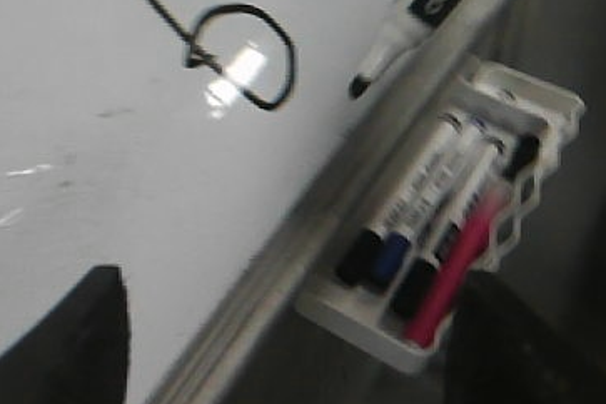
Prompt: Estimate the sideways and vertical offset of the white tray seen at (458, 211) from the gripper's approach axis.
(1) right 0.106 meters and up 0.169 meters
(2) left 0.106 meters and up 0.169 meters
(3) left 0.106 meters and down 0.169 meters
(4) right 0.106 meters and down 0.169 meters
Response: 4

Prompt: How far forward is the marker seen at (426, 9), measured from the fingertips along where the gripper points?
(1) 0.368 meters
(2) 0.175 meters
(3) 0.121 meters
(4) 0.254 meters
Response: 3

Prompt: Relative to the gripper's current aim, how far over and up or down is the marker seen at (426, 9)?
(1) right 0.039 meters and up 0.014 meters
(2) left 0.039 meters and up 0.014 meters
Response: 1

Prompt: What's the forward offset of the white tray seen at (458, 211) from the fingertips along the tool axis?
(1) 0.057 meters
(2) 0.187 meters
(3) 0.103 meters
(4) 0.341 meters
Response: 4

